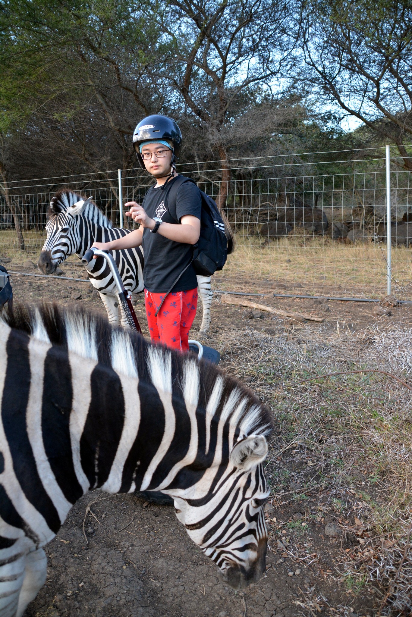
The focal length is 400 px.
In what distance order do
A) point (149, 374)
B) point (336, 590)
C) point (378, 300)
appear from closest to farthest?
point (149, 374), point (336, 590), point (378, 300)

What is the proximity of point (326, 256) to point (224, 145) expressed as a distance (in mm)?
5298

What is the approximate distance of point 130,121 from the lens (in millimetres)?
12398

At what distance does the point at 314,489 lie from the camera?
2.60 m

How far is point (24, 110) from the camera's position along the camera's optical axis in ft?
37.5

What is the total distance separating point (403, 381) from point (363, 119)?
42.0 ft

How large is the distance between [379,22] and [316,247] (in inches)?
243

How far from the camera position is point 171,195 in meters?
2.51

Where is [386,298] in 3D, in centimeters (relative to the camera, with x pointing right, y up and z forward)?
(289, 16, 637)

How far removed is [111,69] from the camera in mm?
10875

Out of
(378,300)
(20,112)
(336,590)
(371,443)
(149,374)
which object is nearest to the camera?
(149,374)

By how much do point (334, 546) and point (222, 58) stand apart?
13.6 metres

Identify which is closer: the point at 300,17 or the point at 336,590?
the point at 336,590

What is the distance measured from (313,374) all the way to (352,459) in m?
1.00

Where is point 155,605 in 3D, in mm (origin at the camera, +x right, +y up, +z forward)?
(-242, -1429, 1915)

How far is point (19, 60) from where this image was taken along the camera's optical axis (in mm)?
10312

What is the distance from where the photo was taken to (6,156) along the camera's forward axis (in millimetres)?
14758

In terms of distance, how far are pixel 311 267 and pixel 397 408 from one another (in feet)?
22.0

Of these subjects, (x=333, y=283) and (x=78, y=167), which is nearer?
(x=333, y=283)

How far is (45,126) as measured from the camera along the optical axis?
13.4m

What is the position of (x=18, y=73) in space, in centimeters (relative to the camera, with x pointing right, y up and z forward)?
(-497, 621, 1054)

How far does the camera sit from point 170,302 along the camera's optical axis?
2643 millimetres
